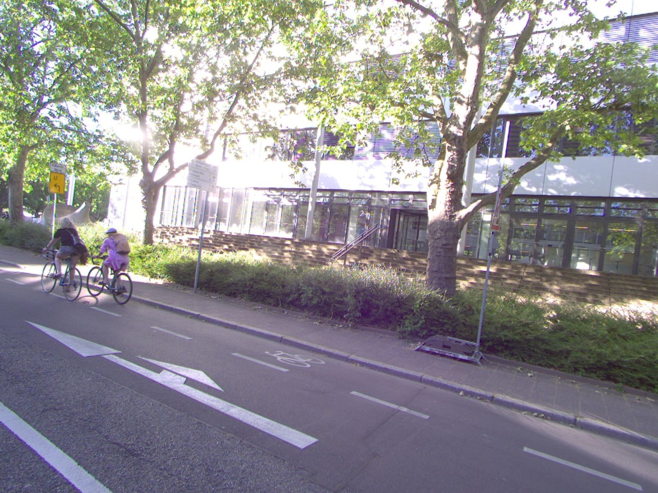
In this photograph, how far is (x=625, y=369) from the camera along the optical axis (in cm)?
664

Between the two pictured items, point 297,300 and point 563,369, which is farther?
point 297,300

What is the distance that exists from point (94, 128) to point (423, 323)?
19.7 metres

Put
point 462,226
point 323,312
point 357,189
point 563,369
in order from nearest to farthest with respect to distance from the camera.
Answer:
point 563,369 → point 462,226 → point 323,312 → point 357,189

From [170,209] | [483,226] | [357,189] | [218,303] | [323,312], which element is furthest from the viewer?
[170,209]

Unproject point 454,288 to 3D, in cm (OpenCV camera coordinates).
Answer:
(267, 87, 871)

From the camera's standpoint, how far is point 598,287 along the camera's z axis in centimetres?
1330

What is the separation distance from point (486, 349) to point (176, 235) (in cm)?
2020

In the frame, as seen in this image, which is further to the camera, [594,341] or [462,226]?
[462,226]

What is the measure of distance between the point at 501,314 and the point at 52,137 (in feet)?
70.8

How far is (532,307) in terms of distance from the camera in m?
8.48

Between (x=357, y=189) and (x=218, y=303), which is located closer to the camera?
(x=218, y=303)

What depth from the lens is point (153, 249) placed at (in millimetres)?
13559

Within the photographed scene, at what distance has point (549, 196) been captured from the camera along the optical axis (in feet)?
62.2

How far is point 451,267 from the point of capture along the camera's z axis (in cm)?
868

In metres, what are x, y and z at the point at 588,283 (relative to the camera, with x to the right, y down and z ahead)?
(8.60, 1.18, 13.73)

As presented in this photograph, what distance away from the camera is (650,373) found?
21.3ft

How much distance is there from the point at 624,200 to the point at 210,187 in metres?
17.0

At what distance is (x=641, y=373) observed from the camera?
21.4 feet

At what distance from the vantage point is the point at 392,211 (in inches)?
906

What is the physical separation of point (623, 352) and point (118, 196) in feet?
123

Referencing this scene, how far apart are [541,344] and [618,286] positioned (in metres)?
8.20

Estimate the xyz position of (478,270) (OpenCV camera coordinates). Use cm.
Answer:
(552, 87, 1515)
